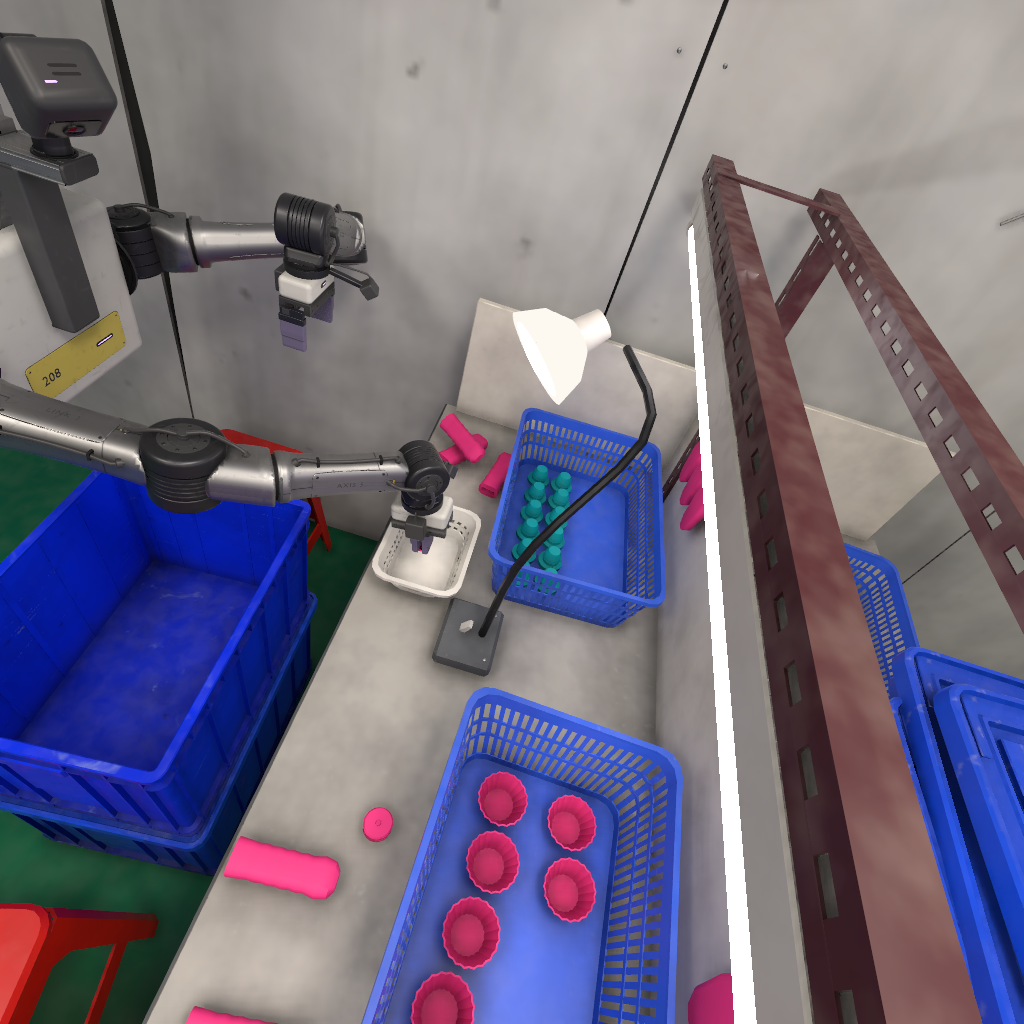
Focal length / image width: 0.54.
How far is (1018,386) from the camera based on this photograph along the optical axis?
1206 millimetres

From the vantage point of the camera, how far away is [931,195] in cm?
100.7

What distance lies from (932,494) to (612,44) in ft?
4.090

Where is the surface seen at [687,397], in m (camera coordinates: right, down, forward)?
(0.392, -0.256, 1.277)

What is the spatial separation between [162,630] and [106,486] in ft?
1.121

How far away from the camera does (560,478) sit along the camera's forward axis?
4.227ft

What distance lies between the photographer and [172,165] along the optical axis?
4.036ft

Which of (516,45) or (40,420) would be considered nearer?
(40,420)

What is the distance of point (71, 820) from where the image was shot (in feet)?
3.309

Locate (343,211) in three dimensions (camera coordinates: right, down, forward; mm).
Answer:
(-327, -583, 1108)

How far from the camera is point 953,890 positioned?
47.8 cm

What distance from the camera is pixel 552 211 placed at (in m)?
1.147

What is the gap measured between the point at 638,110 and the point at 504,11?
272 mm

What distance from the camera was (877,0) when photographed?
2.803 ft

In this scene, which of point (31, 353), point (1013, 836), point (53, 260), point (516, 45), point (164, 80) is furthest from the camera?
point (164, 80)

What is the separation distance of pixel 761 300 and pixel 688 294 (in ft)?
2.253

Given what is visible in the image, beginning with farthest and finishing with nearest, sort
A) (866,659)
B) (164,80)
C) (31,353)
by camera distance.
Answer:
(164,80) → (31,353) → (866,659)

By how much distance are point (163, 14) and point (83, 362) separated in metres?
0.665

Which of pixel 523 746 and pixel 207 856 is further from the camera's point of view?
pixel 207 856

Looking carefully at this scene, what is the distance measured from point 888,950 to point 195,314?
1.736m

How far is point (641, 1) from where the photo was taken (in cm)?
90.7

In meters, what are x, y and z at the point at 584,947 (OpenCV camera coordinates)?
(0.095, 0.569, 0.747)

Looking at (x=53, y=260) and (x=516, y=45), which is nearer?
(x=53, y=260)
